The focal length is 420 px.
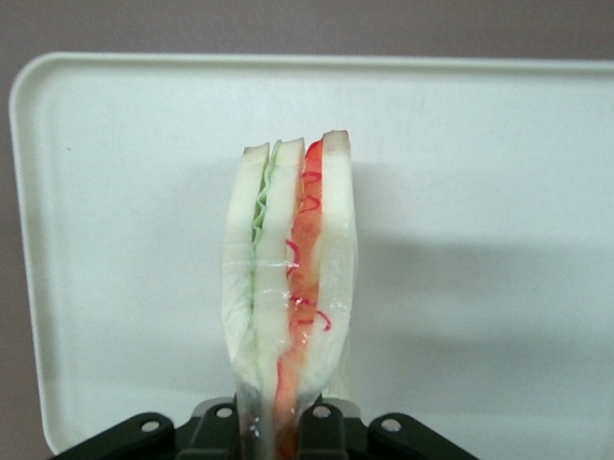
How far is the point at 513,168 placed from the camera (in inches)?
9.10

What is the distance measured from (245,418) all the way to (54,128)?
221 mm

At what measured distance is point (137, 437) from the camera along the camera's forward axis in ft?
0.337

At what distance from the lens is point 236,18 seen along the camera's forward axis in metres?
0.235

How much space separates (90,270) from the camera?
26.5cm

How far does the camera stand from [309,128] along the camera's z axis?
0.239 metres

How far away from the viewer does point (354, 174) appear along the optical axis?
0.787ft

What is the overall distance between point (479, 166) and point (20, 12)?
10.79 inches

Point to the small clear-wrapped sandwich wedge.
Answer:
(290, 295)

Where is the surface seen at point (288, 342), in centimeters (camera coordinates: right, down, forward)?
(-0.5, 3.4, 12.6)

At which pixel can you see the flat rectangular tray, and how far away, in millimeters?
(508, 253), 238 millimeters

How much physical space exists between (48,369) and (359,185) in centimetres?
23.6

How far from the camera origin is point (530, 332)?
24.4cm

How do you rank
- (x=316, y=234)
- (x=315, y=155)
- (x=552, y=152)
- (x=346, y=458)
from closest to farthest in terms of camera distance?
(x=346, y=458), (x=316, y=234), (x=315, y=155), (x=552, y=152)

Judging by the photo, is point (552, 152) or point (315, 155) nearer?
point (315, 155)

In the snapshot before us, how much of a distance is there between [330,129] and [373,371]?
0.149 meters

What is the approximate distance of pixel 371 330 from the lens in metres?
0.252

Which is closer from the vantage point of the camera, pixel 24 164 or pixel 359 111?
pixel 359 111

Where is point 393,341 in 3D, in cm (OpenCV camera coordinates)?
(5.3, 6.8, 25.2)
